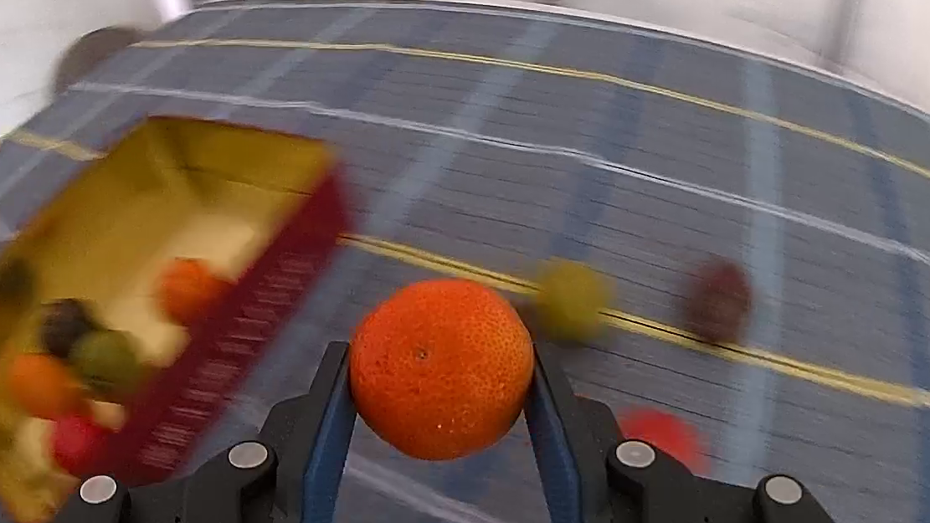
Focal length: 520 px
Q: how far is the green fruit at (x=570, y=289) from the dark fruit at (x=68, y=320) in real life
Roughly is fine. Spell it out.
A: Twenty-six centimetres
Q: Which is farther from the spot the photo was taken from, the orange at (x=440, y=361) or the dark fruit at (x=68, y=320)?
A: The dark fruit
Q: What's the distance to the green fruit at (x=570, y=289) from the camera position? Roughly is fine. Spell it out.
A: Twenty centimetres
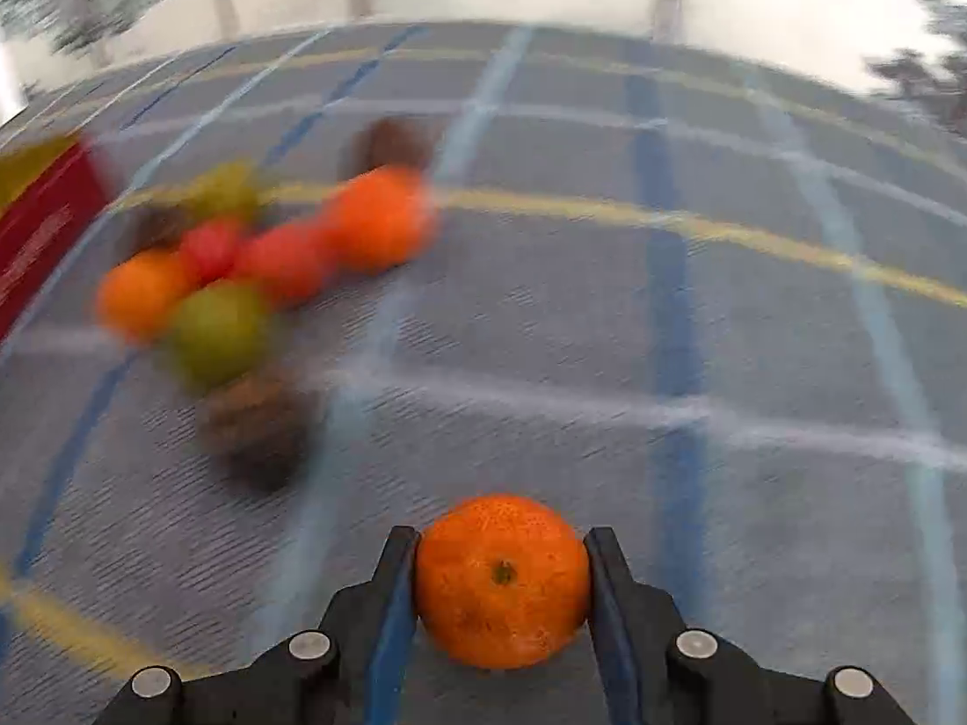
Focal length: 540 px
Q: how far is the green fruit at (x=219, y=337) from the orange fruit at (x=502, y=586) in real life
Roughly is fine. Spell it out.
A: Twelve centimetres
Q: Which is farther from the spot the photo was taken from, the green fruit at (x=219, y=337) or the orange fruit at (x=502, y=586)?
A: The green fruit
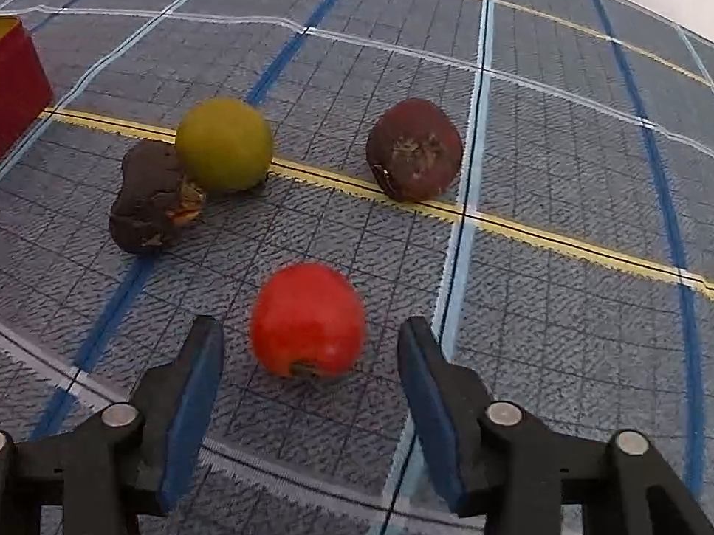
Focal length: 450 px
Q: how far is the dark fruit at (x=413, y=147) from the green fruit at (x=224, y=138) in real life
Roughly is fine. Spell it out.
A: Seven centimetres
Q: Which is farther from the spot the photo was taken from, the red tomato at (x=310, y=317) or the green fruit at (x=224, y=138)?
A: The green fruit
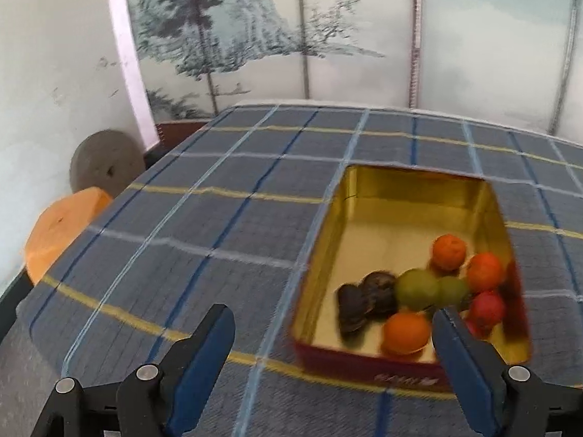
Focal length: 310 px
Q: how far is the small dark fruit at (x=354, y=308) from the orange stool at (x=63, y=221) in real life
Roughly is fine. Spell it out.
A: Eighty-seven centimetres
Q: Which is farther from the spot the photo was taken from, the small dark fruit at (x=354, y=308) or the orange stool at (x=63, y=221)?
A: The orange stool
